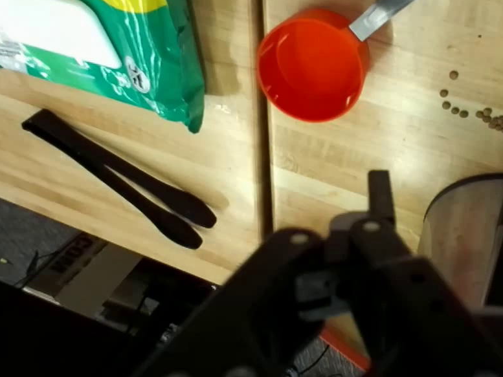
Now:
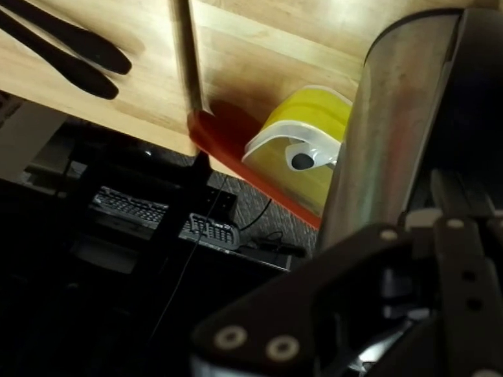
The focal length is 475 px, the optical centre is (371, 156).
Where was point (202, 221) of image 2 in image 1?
hidden
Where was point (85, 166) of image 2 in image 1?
[157, 303]
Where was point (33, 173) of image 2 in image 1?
[108, 307]
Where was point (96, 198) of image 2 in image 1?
[163, 336]
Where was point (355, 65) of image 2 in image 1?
[415, 220]
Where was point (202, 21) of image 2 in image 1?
[281, 183]
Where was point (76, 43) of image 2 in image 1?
[172, 201]
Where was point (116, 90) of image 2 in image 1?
[200, 240]
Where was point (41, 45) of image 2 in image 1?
[144, 203]
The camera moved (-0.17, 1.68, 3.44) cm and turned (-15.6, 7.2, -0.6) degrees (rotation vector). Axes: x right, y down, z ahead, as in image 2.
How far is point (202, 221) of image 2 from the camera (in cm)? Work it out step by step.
Same point in image 1: hidden, so can't triangulate
Depth ≈ 158.9 cm
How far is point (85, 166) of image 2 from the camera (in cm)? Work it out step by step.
Same point in image 1: (157, 303)
Lens distortion: small
Corrected for the turn = (157, 303) rotated by (15.6, -7.2, 0.6) degrees = (91, 172)
Disparity in x = 91 - 85 = 6 px, too small to triangulate
Depth ≈ 167.8 cm
